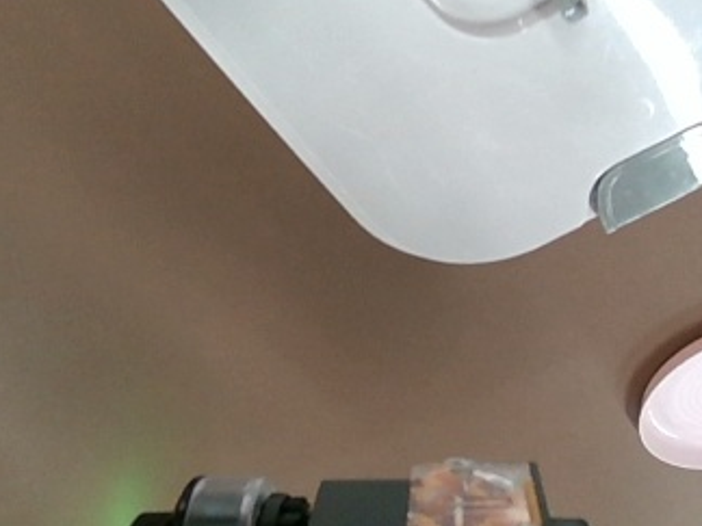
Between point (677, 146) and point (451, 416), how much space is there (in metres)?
0.406

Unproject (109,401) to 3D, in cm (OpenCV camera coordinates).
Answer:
(-18.0, 10.4, 64.5)

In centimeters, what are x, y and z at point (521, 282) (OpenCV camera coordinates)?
(12.0, 1.4, 58.2)

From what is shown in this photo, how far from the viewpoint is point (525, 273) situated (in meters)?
0.578

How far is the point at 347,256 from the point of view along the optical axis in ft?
1.828

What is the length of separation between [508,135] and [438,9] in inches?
2.27

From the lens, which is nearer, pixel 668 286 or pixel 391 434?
pixel 668 286

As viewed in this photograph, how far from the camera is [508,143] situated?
31.6 centimetres

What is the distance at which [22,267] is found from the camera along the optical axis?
54.9 cm

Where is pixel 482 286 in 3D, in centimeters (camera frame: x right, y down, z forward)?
(9.2, 1.7, 58.3)

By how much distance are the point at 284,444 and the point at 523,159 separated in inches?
17.17

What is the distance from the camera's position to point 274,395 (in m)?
0.650

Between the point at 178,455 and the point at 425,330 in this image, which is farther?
the point at 178,455

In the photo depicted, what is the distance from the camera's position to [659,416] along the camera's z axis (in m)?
0.684

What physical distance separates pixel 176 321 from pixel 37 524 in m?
0.291

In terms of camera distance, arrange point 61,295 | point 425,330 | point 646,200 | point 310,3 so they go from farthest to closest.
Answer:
point 425,330 → point 61,295 → point 646,200 → point 310,3

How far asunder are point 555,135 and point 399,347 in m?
0.328

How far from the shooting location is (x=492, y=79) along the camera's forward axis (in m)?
0.298

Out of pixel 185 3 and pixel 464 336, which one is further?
pixel 464 336

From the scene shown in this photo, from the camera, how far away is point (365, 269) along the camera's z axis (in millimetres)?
566

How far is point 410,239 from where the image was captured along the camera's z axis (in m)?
0.348

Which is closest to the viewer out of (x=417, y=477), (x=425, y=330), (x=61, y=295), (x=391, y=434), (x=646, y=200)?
(x=417, y=477)

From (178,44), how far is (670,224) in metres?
0.336
